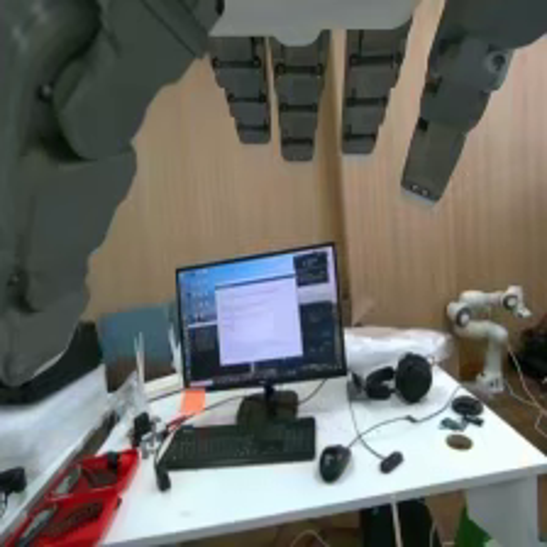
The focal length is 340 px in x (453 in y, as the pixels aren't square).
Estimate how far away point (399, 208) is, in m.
2.530
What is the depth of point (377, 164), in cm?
249.7
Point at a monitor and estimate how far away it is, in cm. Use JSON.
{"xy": [277, 318], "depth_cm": 109.1}
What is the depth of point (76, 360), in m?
1.200
